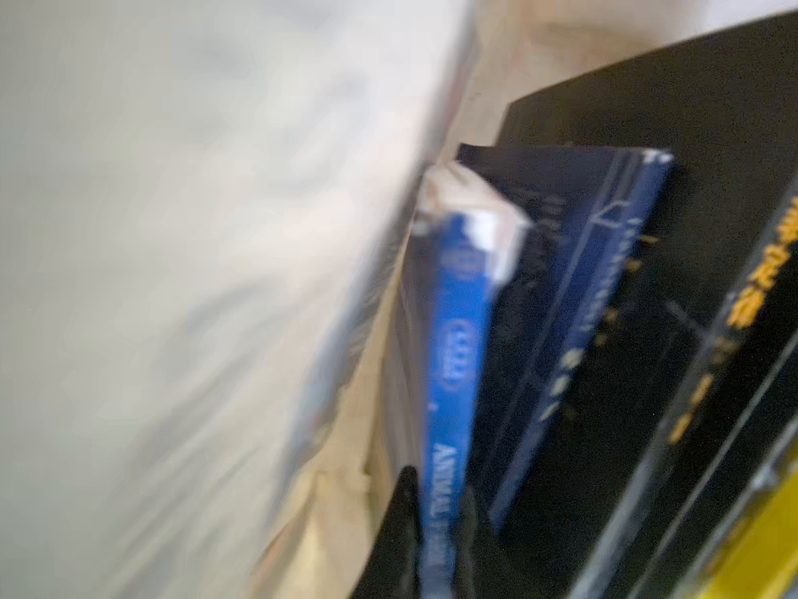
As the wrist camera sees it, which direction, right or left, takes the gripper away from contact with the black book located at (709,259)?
Left.
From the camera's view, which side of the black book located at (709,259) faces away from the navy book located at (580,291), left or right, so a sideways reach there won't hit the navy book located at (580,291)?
Right.
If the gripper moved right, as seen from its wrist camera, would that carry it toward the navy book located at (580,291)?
Yes.
